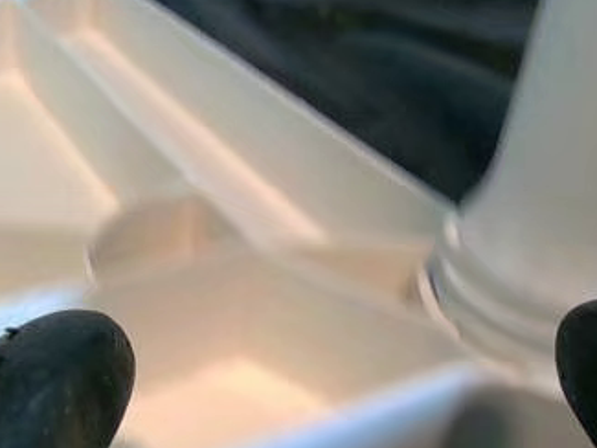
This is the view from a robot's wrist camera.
- what's the real distance the spot at pixel (56, 357) to the spot at pixel (572, 395)
[A] 67 mm
[B] 100 mm
[C] 149 mm
[D] 45 mm
- [A]
- What distance is the spot at pixel (76, 377) from the camera at?
[A] 81 mm
[B] 37 mm
- [A]
- Has the spot at pixel (37, 412) got more than 30 mm of space between it and the camera?
[A] Yes
[B] No
- [A]
- Which of these is closer to the viewer: the spot at pixel (76, 136) or the spot at pixel (454, 434)?
[A] the spot at pixel (76, 136)
[B] the spot at pixel (454, 434)
- [B]
